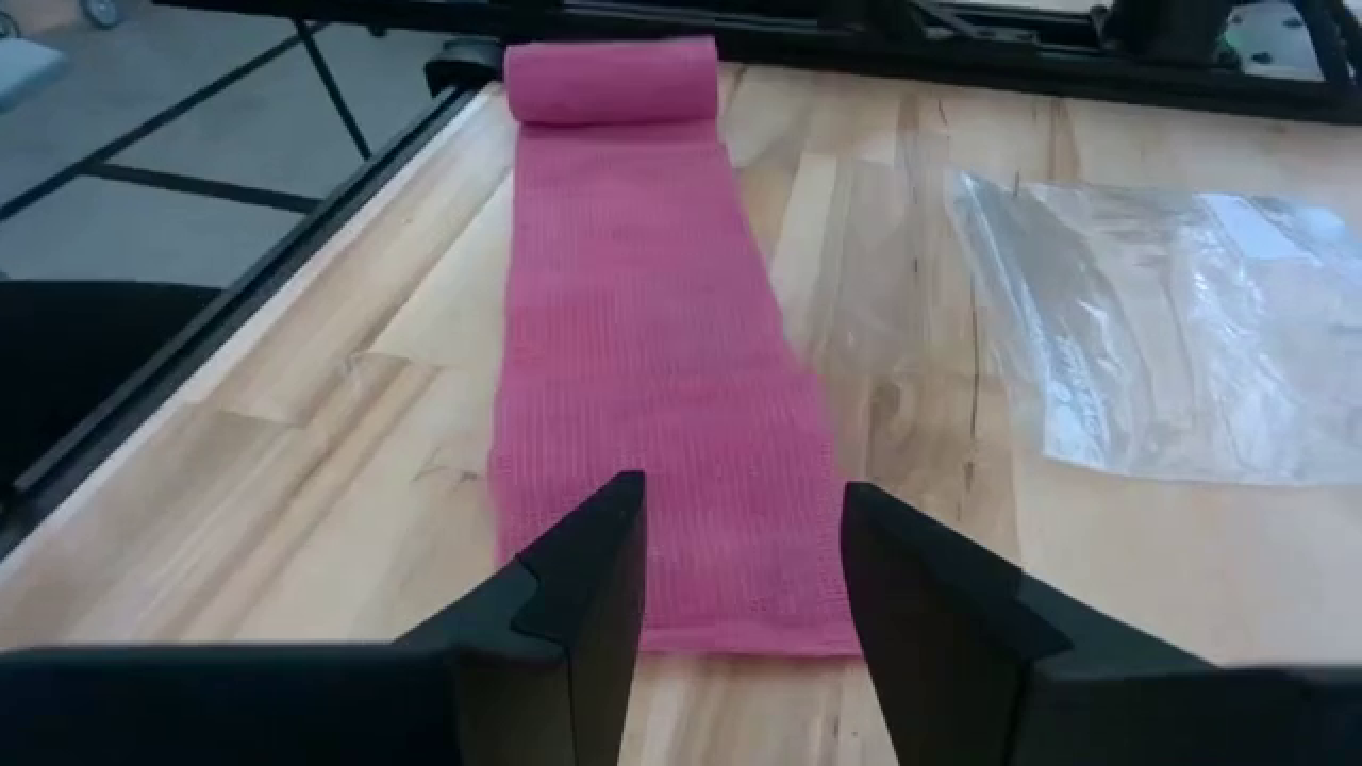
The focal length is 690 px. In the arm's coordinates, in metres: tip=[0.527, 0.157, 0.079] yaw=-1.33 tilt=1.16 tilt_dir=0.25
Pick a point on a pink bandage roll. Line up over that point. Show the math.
Pink bandage roll: pixel (660, 384)
Going straight down, the gripper lands at: (739, 694)
Error right in the picture ≈ -0.021 m
Error up in the picture ≈ 0.096 m
Picture right, in the arm's axes = (cos(yaw), sin(yaw)) = (cos(-1.33), sin(-1.33)) = (0.238, -0.971)
Picture up, in the arm's axes = (-sin(yaw), cos(yaw)) = (0.971, 0.238)
Move = error right × picture right + error up × picture up = -0.021 × (0.238, -0.971) + 0.096 × (0.971, 0.238) = (0.088, 0.043) m
Goal = tip + move = (0.527, 0.157) + (0.088, 0.043) = (0.615, 0.200) m
Distance to move = √(0.088² + 0.043²) = 0.098 m
Lined up before moving (within 0.02 m)? 0.098 ≥ 0.02, so no
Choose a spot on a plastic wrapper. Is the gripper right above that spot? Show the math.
Plastic wrapper: pixel (1175, 296)
Going straight down, the gripper lands at: (739, 694)
Error right in the picture ≈ 0.172 m
Error up in the picture ≈ 0.142 m
Picture right, in the arm's axes = (cos(yaw), sin(yaw)) = (cos(-1.33), sin(-1.33)) = (0.238, -0.971)
Picture up, in the arm's axes = (-sin(yaw), cos(yaw)) = (0.971, 0.238)
Move = error right × picture right + error up × picture up = 0.172 × (0.238, -0.971) + 0.142 × (0.971, 0.238) = (0.179, -0.133) m
Goal = tip + move = (0.527, 0.157) + (0.179, -0.133) = (0.706, 0.024) m
Distance to move = √(0.179² + (-0.133)²) = 0.223 m
Lined up (within 0.02 m)? 0.223 ≥ 0.02, so no
